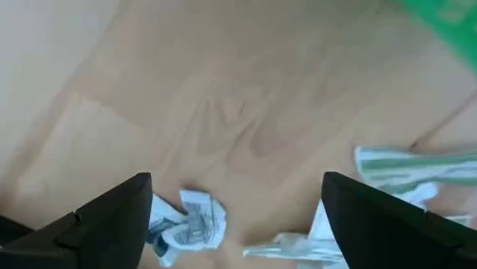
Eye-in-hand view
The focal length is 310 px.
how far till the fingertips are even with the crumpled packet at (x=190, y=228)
Still 3.0 inches.

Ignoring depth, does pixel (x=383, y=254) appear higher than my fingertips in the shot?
No.

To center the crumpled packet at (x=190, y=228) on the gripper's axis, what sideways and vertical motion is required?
The gripper should go 0.8 inches to the left and 3.1 inches down.

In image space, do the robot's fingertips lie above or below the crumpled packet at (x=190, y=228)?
In the picture, the robot's fingertips are above the crumpled packet at (x=190, y=228).

